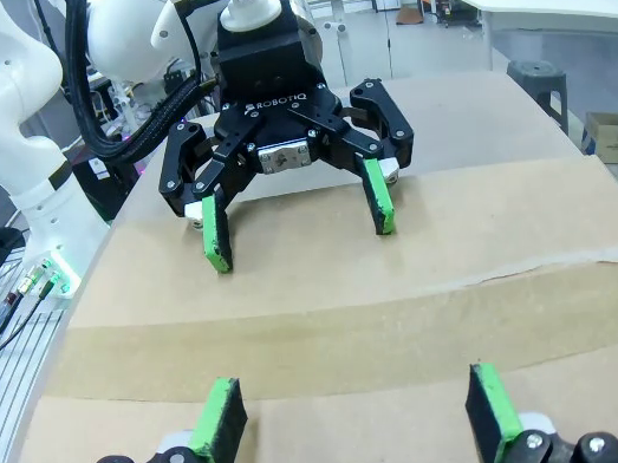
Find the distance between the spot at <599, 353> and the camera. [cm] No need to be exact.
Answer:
Its depth is about 15 centimeters.
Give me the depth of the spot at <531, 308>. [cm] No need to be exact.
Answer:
Roughly 17 centimeters.
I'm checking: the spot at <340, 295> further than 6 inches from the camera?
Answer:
yes
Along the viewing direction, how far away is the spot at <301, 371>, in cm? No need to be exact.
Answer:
It's about 18 centimeters away.
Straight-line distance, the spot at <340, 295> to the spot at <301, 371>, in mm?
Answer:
I get 45 millimeters.
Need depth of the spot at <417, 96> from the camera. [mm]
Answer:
About 625 millimeters.
